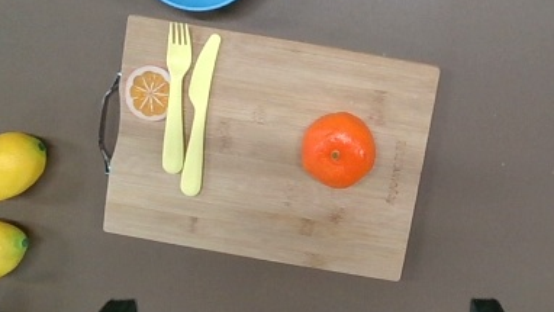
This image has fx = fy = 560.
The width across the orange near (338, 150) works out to 3 in.
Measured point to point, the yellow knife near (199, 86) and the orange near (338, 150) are 7 in apart.
